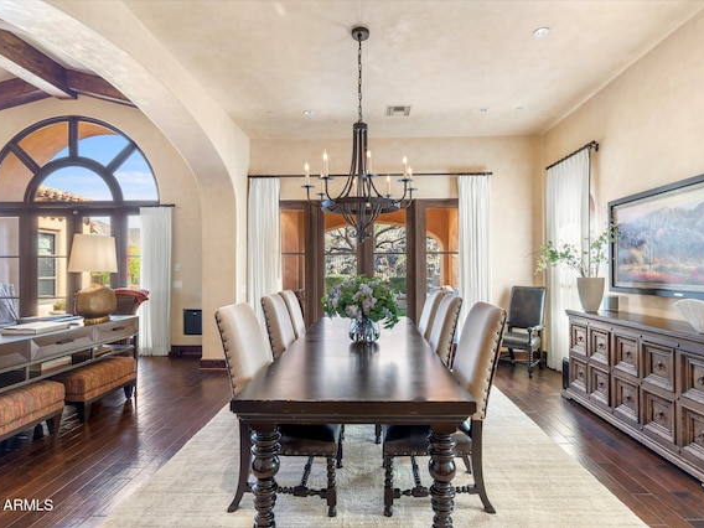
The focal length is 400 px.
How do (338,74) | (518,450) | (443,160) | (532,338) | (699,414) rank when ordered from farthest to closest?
(443,160)
(532,338)
(338,74)
(518,450)
(699,414)

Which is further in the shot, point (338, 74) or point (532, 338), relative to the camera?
point (532, 338)

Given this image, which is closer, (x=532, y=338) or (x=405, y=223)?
(x=532, y=338)

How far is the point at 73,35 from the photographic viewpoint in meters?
2.59

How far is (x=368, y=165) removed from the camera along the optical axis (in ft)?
8.92

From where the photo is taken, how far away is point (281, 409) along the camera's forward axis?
1.54 meters

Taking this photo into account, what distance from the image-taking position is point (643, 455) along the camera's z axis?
264cm

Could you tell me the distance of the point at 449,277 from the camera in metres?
5.47

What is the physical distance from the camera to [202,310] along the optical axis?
539cm

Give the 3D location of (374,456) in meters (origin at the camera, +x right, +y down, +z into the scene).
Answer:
(0.16, 1.30, 2.67)

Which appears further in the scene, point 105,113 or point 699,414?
point 105,113

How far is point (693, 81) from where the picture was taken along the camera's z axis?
9.20 feet

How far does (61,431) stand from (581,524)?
361 cm

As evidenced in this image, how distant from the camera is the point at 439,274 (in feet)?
18.1

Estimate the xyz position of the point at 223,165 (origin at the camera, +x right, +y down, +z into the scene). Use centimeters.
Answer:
(-150, -115, 469)

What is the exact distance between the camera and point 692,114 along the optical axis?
9.23 feet

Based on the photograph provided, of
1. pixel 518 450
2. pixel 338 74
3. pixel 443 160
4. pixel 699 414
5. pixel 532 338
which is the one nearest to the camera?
pixel 699 414

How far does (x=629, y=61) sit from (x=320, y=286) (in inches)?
164

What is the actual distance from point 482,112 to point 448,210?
1.37m

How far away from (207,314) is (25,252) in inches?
129

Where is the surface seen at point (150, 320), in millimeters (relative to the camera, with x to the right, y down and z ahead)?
(-2944, 827, 5898)

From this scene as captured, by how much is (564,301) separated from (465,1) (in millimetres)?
3364

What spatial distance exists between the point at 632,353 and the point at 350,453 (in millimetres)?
2149
